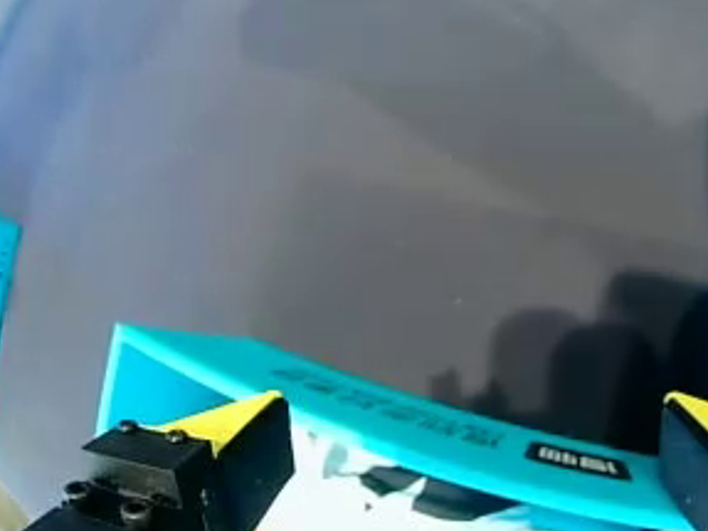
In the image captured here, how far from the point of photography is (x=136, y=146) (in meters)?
0.517

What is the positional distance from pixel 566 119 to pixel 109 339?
46.3cm

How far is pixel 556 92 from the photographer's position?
352mm

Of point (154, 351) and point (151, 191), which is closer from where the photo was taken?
point (154, 351)

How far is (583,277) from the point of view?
324 millimetres

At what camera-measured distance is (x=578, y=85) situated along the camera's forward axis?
1.136 ft

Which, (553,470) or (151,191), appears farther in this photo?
(151,191)

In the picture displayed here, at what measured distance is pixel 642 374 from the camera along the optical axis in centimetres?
29.7

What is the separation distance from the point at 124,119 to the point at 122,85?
54mm

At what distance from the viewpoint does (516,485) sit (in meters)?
0.192

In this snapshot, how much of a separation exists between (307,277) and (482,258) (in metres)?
0.136

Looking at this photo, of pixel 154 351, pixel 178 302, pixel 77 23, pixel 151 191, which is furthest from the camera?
pixel 77 23

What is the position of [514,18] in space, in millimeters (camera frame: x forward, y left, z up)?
(376, -125, 201)

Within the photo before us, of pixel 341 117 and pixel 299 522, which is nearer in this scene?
pixel 299 522

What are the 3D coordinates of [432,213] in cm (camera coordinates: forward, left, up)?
(37.4, -5.7, 3.7)

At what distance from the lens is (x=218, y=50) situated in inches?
19.59

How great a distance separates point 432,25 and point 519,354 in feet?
0.904

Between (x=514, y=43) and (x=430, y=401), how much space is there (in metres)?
0.280

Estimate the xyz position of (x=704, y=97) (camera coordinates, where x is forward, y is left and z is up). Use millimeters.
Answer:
(305, -254, 121)

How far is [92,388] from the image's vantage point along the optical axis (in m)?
0.486

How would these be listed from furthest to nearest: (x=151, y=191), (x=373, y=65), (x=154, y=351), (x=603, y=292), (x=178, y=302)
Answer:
(x=151, y=191)
(x=178, y=302)
(x=373, y=65)
(x=603, y=292)
(x=154, y=351)

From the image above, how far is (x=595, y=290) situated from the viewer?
0.319 metres

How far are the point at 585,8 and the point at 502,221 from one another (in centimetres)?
19.3
